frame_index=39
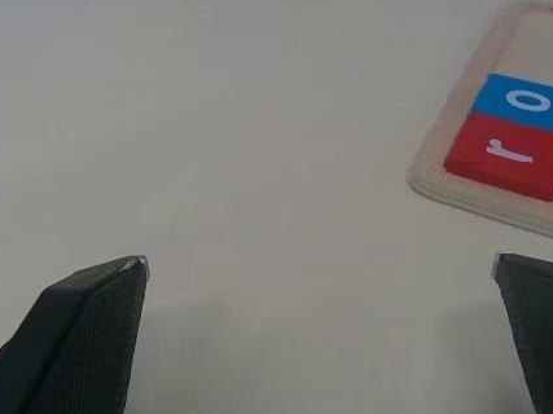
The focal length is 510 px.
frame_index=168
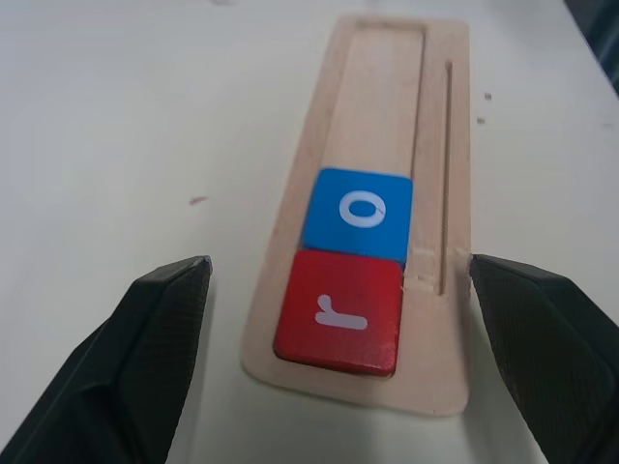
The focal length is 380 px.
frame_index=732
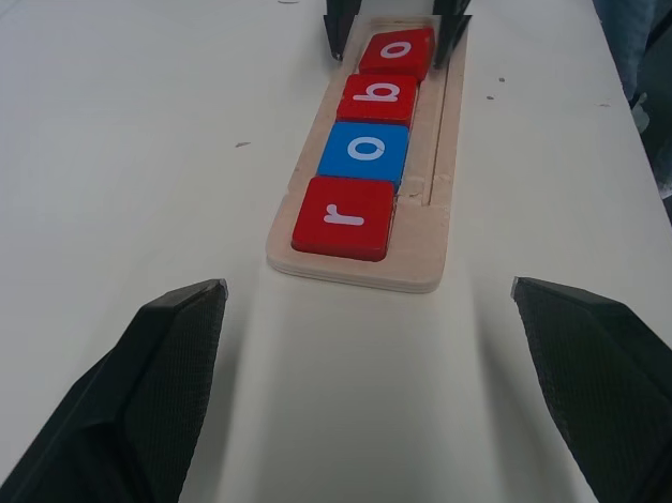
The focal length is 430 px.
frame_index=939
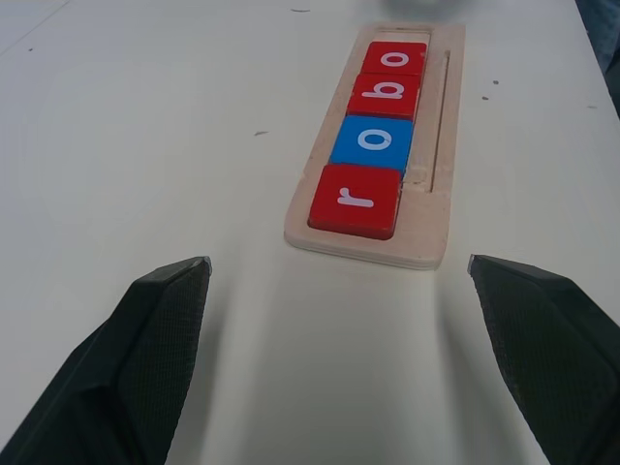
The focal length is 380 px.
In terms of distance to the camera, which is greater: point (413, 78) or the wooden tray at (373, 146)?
point (413, 78)
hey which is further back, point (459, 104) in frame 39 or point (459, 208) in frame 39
point (459, 104) in frame 39
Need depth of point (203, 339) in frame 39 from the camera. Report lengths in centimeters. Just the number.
11.9
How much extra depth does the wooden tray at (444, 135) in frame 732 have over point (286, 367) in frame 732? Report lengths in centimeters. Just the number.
4.4
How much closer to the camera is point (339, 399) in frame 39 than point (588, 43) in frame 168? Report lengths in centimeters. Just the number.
7.2
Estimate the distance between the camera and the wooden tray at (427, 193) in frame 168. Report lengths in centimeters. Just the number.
12.6
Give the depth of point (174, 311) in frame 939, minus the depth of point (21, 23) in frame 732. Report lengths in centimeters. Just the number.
-20.5
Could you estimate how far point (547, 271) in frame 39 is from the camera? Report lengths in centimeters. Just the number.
8.7
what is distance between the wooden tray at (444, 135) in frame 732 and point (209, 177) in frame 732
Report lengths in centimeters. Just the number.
9.6
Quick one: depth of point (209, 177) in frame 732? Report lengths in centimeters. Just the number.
17.4
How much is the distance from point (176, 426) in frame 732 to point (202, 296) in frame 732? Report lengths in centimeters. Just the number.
2.7
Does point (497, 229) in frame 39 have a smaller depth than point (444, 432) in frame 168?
Nope.
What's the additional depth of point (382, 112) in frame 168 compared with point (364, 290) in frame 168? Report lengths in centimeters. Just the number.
4.7
